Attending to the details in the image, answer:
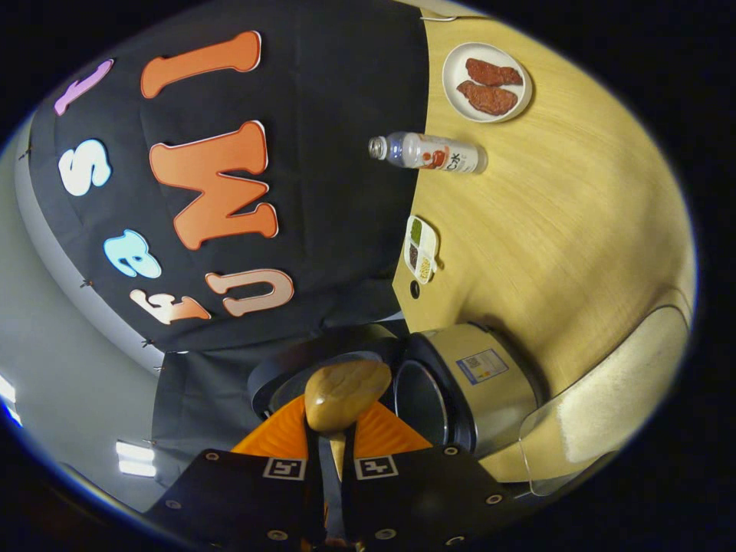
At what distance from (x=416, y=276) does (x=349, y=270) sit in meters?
0.278

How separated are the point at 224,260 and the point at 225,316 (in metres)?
0.348

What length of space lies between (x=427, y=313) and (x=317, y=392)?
0.583 meters

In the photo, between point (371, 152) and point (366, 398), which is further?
point (371, 152)

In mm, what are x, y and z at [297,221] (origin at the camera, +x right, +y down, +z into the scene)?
(-191, -173, 640)

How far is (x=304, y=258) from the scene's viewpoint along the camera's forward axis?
753 millimetres

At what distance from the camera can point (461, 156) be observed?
0.994 ft

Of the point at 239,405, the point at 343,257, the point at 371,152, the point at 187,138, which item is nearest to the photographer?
the point at 371,152

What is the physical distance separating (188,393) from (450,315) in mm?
1283

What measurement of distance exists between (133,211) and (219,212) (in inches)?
11.40

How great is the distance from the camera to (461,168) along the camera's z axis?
1.059ft

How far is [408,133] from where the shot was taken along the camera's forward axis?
0.293 m

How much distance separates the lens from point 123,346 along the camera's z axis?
89.6cm

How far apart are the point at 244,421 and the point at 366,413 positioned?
1.221 meters

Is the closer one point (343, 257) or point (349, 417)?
point (349, 417)

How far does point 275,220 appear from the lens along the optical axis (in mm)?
616

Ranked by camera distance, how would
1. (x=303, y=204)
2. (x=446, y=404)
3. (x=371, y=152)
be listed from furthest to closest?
(x=303, y=204) → (x=371, y=152) → (x=446, y=404)

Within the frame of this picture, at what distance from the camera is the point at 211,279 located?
70.8 centimetres

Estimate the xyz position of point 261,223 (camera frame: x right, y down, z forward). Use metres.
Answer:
(-0.287, -0.166, 0.609)

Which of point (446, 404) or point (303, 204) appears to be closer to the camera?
point (446, 404)

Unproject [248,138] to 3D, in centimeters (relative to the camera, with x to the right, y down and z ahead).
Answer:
(-25.1, -35.8, 42.3)

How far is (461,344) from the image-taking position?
0.870ft

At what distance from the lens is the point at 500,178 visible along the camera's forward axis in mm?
309
